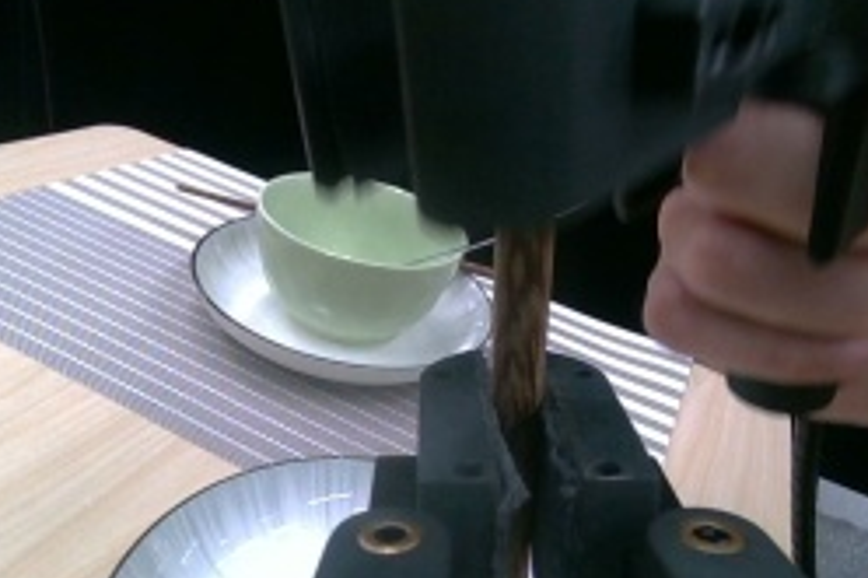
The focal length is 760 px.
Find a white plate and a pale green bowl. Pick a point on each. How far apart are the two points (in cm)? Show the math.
White plate: at (386, 362), depth ~ 43.0 cm
Pale green bowl: at (358, 218), depth ~ 48.0 cm
Difference in the image plane ~ 9.3 cm
Depth difference = 48.0 - 43.0 = 5.0 cm
Straight-line distance = sqrt(difference in the image plane**2 + depth difference**2) = sqrt(9.3**2 + 5.0**2) = 10.6 cm
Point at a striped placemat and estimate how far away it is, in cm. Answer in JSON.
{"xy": [54, 264], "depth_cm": 44.3}
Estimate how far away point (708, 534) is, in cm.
7.4
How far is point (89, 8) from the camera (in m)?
1.387
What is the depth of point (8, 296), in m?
0.405
